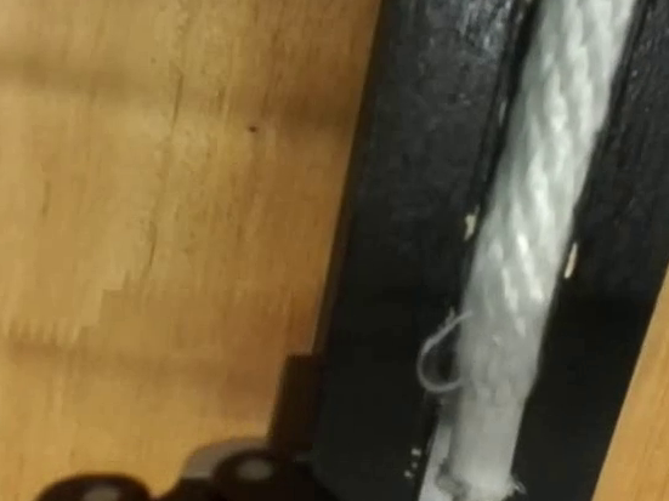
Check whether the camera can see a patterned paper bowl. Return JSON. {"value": false}
what's the real distance the surface at <595, 198> to the black bar near <423, 177>
(in inches) Return JSON. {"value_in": 1.3}
